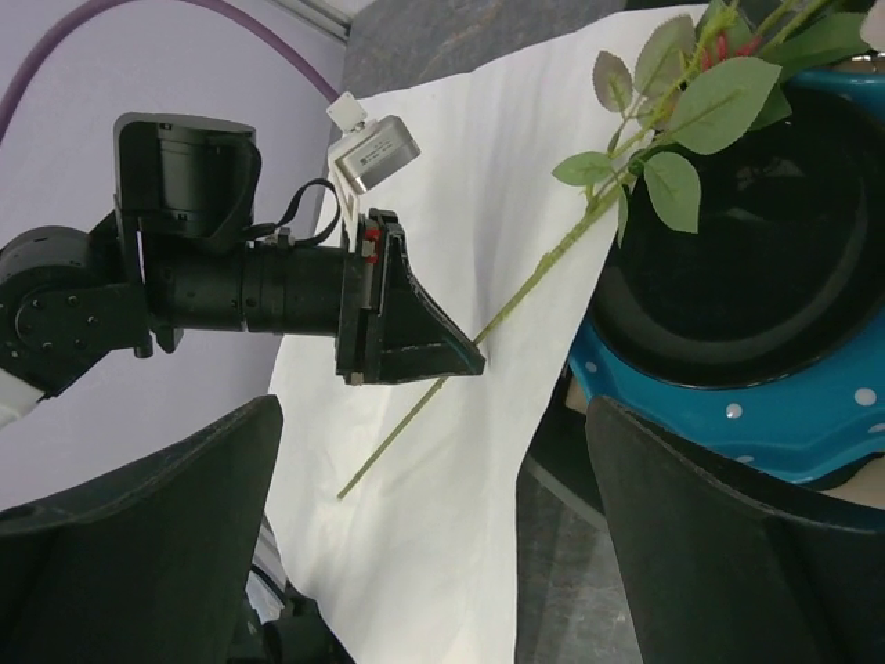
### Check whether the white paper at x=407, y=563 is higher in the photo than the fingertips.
no

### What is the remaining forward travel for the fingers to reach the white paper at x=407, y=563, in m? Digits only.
0.073

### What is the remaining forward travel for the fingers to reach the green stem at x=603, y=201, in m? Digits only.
0.167

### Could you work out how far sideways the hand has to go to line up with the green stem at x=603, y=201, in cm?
right: 9.3

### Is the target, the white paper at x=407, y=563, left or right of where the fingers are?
left

